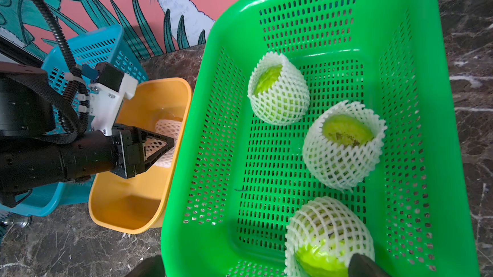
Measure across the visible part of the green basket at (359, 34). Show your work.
True span ~ 26.0 cm
Opposite edges: (180, 153), (459, 153)
Apparent span = 459 - 180 = 279 px
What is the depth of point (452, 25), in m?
0.267
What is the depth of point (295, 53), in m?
0.325
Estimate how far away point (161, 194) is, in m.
0.351
